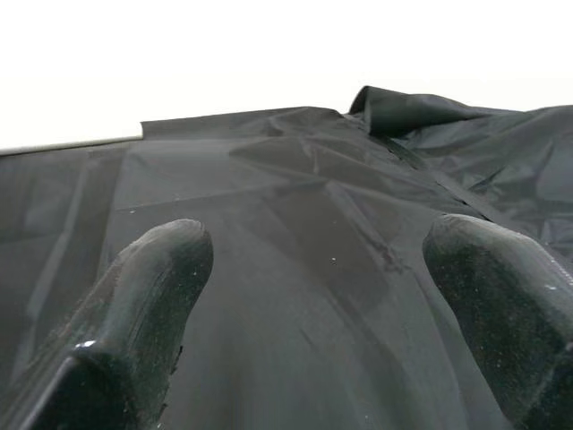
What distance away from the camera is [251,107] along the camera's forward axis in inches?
21.56

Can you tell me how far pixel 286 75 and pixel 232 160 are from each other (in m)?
0.20

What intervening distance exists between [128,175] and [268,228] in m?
0.18

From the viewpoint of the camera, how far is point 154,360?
0.224 ft

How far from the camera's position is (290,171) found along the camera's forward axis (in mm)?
404

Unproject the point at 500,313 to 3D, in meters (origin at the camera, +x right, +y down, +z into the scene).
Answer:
(0.041, 0.019, 0.070)

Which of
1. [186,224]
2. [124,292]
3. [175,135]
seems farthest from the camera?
[175,135]

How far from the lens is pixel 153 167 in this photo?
40.4cm

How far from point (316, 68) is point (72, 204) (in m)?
0.39

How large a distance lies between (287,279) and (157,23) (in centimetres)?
40.0

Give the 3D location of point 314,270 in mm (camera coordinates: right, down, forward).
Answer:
(19, 43, 274)

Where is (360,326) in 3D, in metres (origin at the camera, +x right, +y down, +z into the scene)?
(0.044, 0.070, 0.225)

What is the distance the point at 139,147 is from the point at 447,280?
0.44 metres

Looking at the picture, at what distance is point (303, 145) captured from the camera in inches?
18.52

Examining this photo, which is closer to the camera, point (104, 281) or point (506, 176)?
point (104, 281)

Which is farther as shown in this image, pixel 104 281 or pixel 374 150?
pixel 374 150

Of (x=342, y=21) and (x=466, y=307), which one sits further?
(x=342, y=21)

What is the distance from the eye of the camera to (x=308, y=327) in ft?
0.73

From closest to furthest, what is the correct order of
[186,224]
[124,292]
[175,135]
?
[124,292]
[186,224]
[175,135]

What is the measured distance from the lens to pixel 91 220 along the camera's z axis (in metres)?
0.33

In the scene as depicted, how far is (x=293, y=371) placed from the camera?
7.76 inches

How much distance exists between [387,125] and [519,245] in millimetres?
436

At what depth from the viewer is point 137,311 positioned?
62mm
